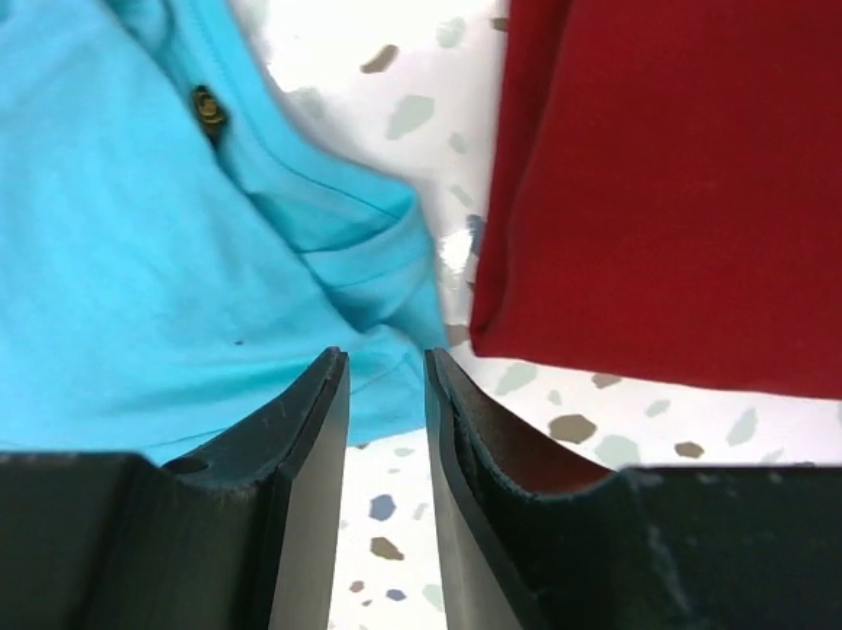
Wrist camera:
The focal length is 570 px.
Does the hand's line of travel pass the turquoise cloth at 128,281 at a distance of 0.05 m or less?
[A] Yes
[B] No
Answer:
[B] No
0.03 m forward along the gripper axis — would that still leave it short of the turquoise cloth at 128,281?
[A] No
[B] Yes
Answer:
[B] Yes
